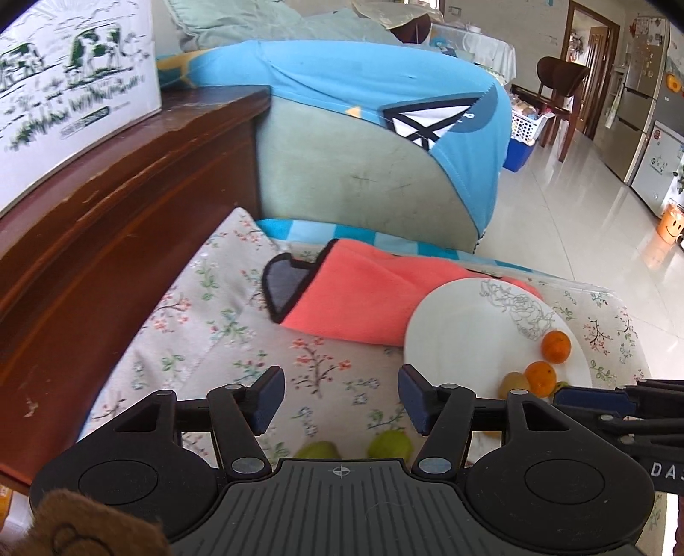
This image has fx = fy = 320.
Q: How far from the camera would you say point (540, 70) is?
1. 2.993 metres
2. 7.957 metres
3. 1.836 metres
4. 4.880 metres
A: 3.
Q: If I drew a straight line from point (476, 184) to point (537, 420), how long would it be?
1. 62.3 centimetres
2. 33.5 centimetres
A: 2.
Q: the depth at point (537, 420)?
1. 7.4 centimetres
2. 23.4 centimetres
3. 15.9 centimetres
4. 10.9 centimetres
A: 1.
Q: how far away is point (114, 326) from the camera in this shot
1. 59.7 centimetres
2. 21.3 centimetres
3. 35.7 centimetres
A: 2.
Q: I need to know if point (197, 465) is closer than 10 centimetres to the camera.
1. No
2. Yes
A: 2.
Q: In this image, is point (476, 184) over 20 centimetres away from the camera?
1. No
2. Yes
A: 2.
